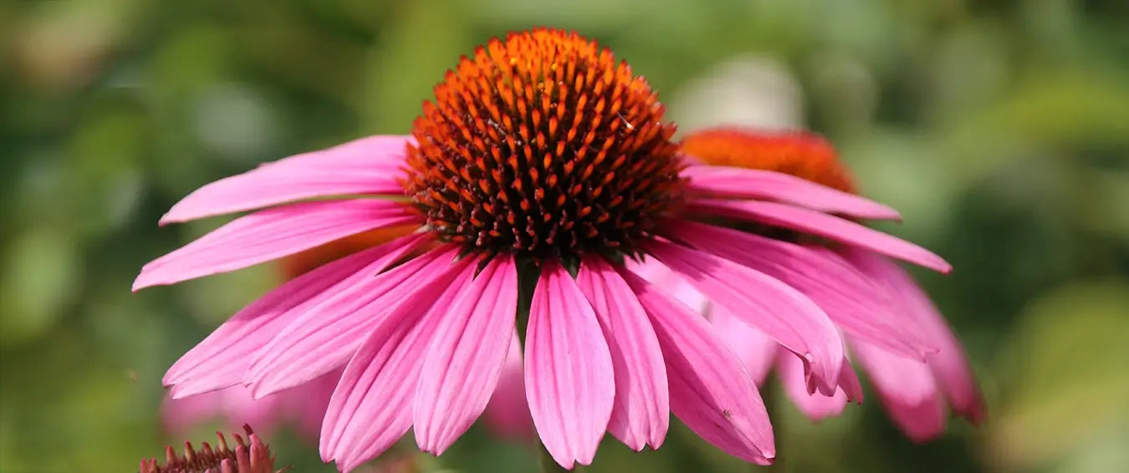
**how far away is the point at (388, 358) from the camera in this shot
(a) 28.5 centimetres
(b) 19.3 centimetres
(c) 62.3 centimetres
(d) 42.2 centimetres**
(b) 19.3 centimetres

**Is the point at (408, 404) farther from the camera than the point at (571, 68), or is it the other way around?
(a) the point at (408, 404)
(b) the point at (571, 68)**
(b) the point at (571, 68)

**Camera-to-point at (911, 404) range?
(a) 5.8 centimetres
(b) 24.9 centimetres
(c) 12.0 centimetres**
(b) 24.9 centimetres

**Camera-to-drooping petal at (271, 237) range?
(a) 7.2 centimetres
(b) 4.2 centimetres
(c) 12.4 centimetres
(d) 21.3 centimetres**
(d) 21.3 centimetres

